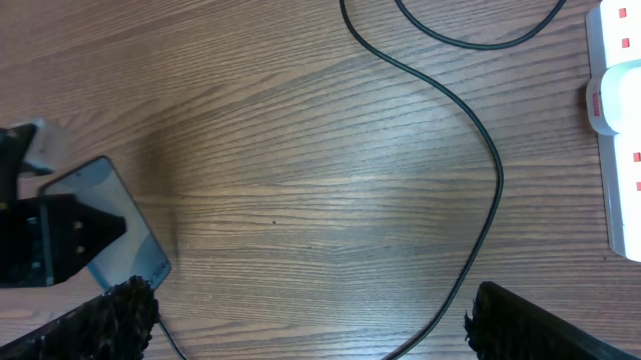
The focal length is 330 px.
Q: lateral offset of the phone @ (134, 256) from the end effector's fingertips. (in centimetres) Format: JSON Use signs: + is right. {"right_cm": -19.0}
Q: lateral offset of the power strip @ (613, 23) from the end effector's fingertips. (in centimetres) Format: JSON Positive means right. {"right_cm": 22.0}
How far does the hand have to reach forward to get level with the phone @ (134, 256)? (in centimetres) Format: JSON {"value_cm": 19.7}
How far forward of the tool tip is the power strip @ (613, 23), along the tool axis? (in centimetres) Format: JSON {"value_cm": 19.7}
